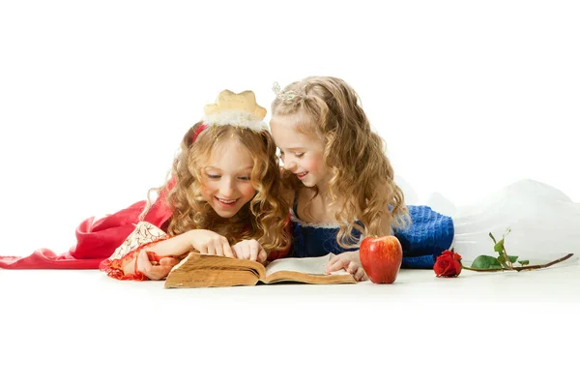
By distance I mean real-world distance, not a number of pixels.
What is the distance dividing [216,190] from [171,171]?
34 cm

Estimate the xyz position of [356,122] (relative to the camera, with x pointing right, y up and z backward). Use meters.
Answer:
(0.29, 0.32, -3.81)

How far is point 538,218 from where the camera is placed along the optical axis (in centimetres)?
433

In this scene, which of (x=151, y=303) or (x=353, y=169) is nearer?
(x=151, y=303)

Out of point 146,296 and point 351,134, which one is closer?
point 146,296

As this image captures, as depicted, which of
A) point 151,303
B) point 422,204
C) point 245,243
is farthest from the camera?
point 422,204

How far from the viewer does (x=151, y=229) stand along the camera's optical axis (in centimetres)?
384

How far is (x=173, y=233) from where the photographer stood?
153 inches

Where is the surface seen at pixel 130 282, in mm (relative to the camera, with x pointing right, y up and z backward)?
(-663, -373, -3576)

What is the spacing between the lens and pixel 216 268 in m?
3.36

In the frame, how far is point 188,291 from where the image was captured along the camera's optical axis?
3.24 metres

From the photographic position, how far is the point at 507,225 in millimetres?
4398

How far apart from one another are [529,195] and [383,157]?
1.06 m

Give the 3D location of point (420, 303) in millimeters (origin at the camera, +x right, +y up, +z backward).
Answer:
(446, -374, -2924)

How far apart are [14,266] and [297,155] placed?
171cm

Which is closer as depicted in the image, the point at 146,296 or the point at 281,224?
the point at 146,296

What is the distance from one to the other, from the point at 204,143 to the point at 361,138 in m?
0.69

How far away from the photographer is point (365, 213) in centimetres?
382

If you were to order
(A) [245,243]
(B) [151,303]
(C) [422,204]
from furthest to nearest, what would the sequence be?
1. (C) [422,204]
2. (A) [245,243]
3. (B) [151,303]

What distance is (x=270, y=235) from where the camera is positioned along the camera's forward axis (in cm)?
386

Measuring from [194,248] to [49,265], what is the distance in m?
1.31

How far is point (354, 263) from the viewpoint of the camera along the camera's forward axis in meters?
3.55

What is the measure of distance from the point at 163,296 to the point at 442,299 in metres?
1.00
